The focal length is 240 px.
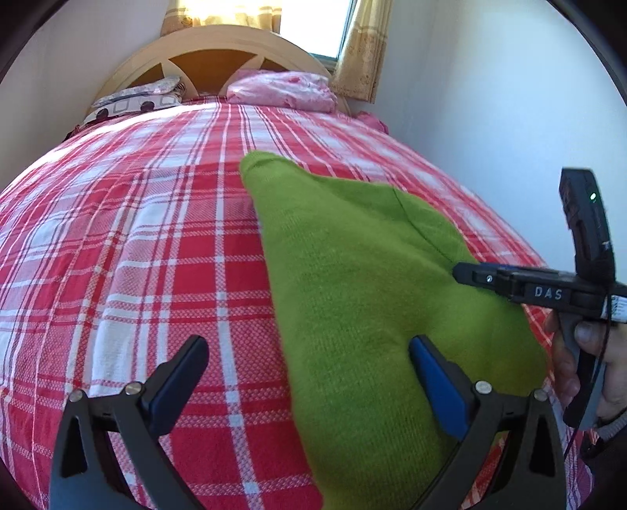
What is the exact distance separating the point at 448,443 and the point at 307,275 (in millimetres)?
108

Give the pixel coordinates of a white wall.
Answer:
(490, 98)

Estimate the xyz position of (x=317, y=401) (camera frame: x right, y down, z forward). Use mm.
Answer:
(5, 55, 86)

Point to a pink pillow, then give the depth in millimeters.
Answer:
[282, 92], 937 millimeters

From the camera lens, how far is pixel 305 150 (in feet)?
1.404

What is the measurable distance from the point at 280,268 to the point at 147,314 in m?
0.098

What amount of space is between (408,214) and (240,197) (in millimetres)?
182

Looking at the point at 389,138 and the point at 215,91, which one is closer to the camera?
the point at 389,138

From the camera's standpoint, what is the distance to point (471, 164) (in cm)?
121.8

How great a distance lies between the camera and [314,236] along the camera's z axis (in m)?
0.142

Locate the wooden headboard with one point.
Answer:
(212, 55)

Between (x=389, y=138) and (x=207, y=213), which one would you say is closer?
(x=207, y=213)

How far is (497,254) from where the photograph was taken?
0.287m

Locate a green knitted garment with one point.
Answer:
(365, 290)

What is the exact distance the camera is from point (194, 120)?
0.586 m

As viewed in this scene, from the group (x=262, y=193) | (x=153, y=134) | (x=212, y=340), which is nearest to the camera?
(x=212, y=340)

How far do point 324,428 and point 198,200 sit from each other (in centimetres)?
25.0

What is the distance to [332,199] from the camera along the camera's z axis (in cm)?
19.5

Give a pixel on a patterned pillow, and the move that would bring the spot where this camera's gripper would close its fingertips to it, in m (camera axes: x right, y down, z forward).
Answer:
(133, 100), offset (-0.899, -0.899, 0.636)

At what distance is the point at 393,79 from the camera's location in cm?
137.6

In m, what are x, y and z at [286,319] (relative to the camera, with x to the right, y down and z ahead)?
(-0.010, 0.027, 0.119)

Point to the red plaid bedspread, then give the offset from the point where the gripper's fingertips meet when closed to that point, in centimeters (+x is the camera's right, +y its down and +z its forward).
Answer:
(137, 255), offset (-14.6, -4.4, 4.0)

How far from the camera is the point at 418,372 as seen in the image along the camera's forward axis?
0.301 ft
